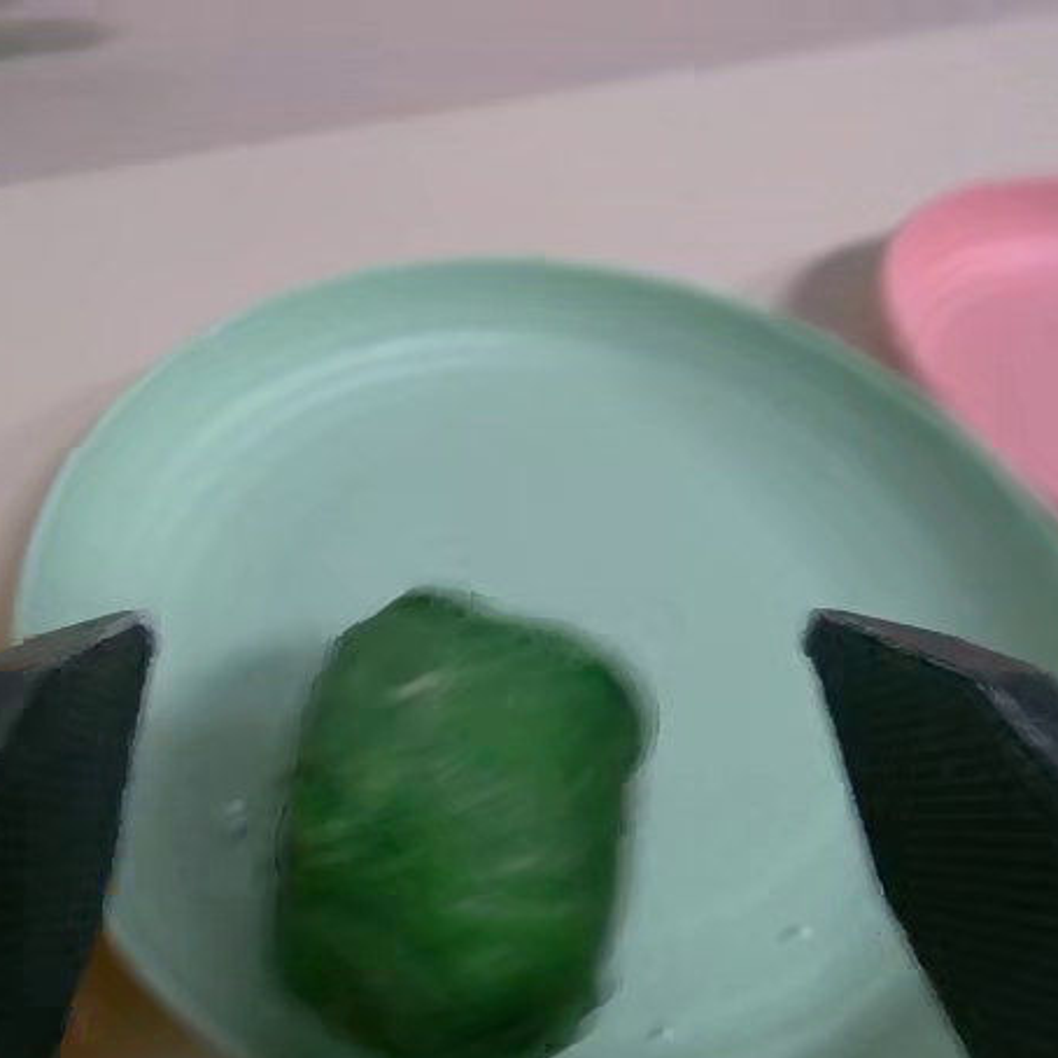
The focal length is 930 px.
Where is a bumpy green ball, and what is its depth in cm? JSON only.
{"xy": [455, 865], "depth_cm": 10.2}
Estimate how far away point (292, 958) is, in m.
0.111
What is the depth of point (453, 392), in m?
0.216
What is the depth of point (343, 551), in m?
0.188
